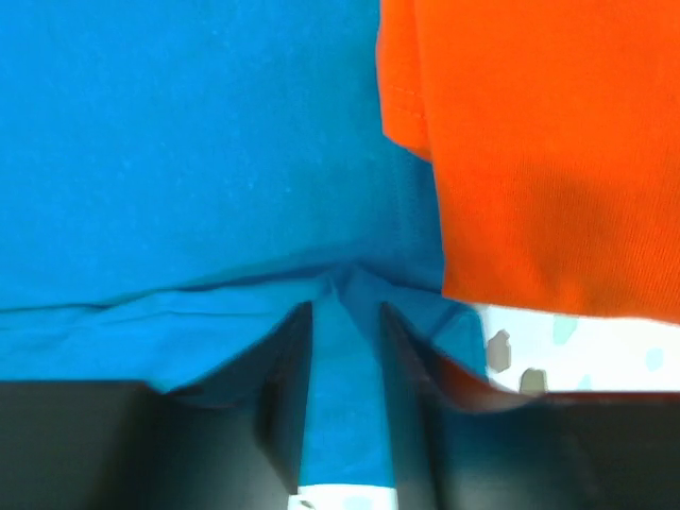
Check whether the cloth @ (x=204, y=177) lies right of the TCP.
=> No.
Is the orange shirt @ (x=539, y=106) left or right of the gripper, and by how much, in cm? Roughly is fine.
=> 5 cm to the right.
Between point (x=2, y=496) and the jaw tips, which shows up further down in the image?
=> Point (x=2, y=496).
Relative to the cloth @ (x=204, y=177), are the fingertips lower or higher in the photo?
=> Lower.
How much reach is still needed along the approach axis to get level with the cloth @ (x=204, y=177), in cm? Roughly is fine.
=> Roughly 6 cm.
